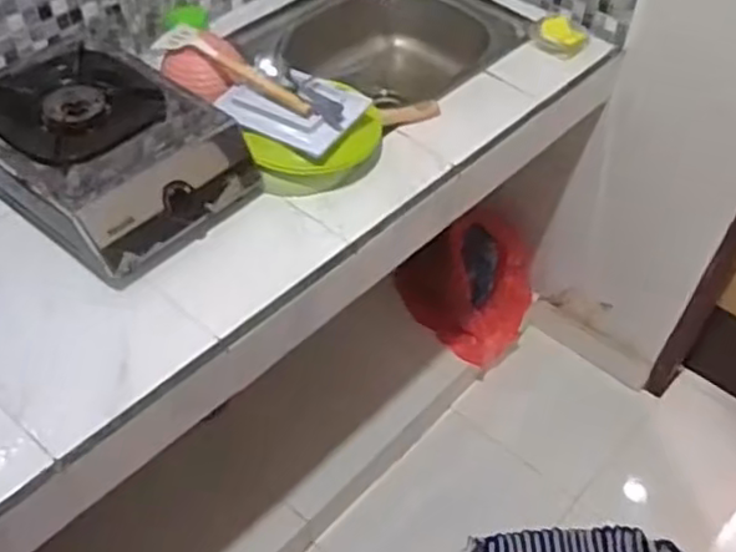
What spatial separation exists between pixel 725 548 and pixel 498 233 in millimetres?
874

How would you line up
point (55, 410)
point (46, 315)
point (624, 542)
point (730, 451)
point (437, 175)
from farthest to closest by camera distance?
point (730, 451) > point (624, 542) > point (437, 175) > point (46, 315) > point (55, 410)

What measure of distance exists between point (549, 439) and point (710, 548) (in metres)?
0.419

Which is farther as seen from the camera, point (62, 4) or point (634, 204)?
point (634, 204)

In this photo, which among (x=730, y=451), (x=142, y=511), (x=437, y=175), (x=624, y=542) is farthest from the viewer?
(x=730, y=451)

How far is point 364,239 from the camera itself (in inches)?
44.17

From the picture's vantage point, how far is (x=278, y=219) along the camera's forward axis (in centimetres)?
113.1

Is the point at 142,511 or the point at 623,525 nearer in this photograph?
the point at 142,511

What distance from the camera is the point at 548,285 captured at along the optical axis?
1.947 m

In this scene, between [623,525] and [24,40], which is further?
[623,525]

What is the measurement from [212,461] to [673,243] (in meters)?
1.080

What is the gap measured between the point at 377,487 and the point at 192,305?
82.6 cm

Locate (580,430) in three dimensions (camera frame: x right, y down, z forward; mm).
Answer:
(505, 368, 1766)

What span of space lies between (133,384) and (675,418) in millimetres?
1454

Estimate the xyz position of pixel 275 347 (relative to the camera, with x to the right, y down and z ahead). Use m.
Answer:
(-0.126, 0.103, 1.074)

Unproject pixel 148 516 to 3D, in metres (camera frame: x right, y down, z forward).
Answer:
(-0.419, 0.465, 1.453)

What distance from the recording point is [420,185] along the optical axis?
3.972ft

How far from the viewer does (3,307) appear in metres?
1.019

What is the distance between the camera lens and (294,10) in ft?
5.032

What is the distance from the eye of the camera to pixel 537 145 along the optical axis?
147.4cm

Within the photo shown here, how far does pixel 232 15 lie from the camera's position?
4.893 ft

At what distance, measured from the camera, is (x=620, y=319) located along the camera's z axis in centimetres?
183.1

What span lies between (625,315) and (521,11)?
733 millimetres
